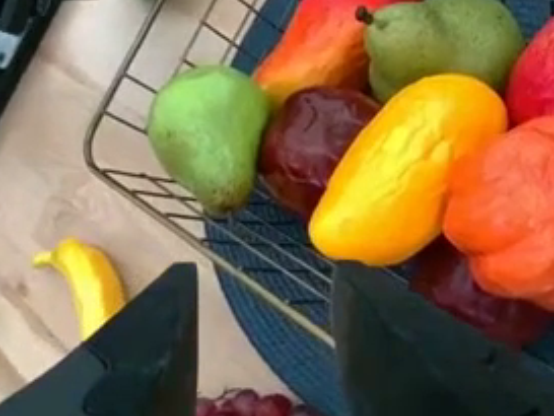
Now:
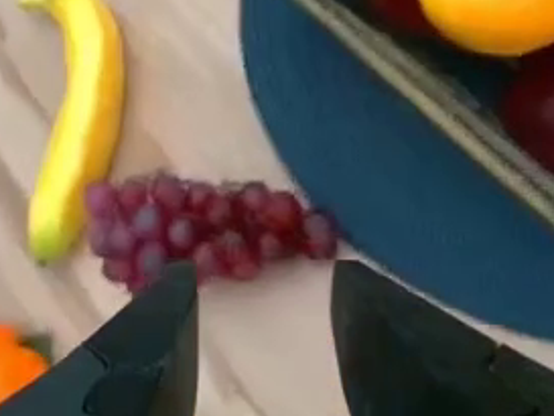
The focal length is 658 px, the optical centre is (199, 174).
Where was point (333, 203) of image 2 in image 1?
[316, 393]
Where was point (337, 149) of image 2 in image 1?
[308, 343]
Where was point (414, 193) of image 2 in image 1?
hidden
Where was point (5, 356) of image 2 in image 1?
out of view
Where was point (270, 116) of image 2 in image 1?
[249, 324]
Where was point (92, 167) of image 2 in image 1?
hidden
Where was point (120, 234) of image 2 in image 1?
out of view
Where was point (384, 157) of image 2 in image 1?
hidden
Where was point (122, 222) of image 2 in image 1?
out of view
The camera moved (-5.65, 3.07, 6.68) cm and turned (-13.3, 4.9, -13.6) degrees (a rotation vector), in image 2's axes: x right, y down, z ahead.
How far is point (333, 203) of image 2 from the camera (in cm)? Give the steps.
Match in image 1: (316, 393)
Lens distortion: small
Without the rotation = (316, 393) rotated by (13.3, -4.9, 13.6) degrees = (221, 246)
Disparity in x = 221 - 333 = -112 px
Pixels from centre = 221 - 199 = 22 px
Depth = (focal length * move right - pixels from centre * move ahead) / disparity = (658 * (-5.65) - 22 * 6.68) / (-112) = (-3717.7 - 146.96) / (-112) = -3864.66 / (-112) = 34.5 cm
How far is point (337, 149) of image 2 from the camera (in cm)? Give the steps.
Match in image 1: (308, 343)
Lens distortion: small
Without the rotation = (308, 343) rotated by (13.3, -4.9, 13.6) degrees = (225, 201)
Disparity in x = 225 - 337 = -112 px
Pixels from centre = 225 - 199 = 26 px
Depth = (focal length * move right - pixels from centre * move ahead) / disparity = (658 * (-5.65) - 26 * 6.68) / (-112) = (-3717.7 - 173.68) / (-112) = -3891.38 / (-112) = 34.7 cm
